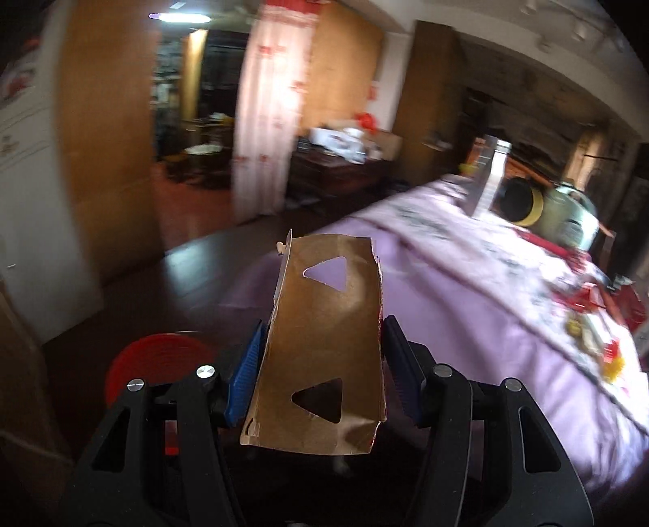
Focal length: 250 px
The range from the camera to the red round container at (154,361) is 357 millimeters.
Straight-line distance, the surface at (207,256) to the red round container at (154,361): 1206 millimeters.
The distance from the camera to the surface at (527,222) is 555 millimeters.
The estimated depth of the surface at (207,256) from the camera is 1463 millimeters.
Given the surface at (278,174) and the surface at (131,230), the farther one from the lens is the surface at (278,174).
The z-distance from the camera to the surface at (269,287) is 272 millimeters.
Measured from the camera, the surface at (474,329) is 242 millimeters away.
